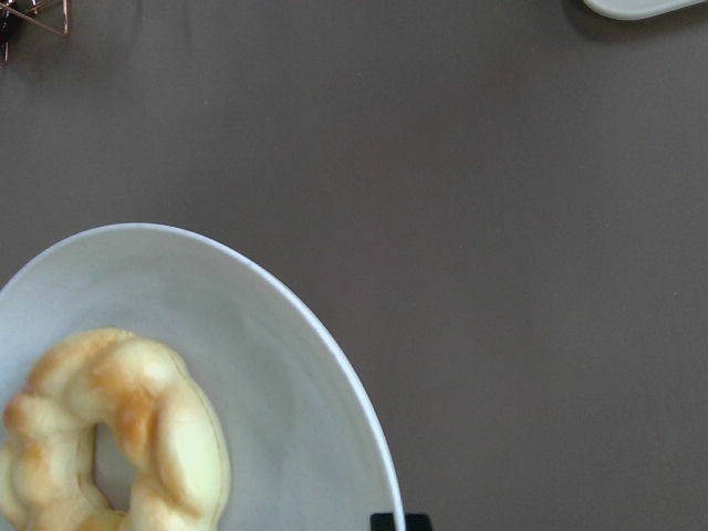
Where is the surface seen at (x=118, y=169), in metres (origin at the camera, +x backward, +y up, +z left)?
(-0.437, 0.080, 0.202)

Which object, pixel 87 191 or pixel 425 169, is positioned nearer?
pixel 425 169

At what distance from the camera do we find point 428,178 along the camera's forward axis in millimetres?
325

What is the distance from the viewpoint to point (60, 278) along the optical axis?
0.586ft

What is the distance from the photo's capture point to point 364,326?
337 millimetres

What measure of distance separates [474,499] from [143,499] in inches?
8.15

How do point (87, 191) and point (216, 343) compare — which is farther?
point (87, 191)

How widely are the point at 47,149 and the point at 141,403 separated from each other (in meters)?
0.405

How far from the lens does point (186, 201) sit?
1.326 feet

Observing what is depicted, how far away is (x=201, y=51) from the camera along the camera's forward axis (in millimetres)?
406

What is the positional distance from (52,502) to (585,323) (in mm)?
261

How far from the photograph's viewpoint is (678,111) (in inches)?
10.65

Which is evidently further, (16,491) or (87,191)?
(87,191)

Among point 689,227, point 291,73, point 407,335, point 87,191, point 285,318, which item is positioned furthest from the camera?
point 87,191

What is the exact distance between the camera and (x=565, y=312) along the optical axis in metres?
0.289

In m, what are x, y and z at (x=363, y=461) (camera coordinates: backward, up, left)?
(-0.157, -0.061, -0.002)

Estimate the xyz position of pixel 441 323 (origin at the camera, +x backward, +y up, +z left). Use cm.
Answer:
(-31.7, -3.7, -5.4)

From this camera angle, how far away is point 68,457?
0.181 m

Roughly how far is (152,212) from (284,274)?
0.137 metres

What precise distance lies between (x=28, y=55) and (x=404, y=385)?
47.8 centimetres

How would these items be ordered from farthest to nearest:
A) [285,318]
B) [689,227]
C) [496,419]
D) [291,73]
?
[291,73], [496,419], [689,227], [285,318]

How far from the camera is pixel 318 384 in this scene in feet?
0.536

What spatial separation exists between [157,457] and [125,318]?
50 millimetres
